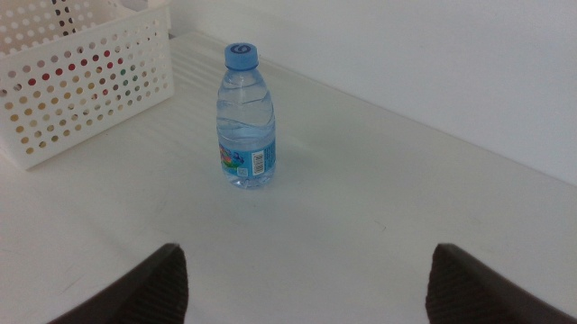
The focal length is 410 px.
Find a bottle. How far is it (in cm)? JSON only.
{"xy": [245, 112], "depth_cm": 41.1}
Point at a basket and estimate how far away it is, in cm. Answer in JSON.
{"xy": [87, 67], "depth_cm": 49.6}
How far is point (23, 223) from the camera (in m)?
0.440
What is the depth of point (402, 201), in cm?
48.1
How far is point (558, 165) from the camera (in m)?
0.507
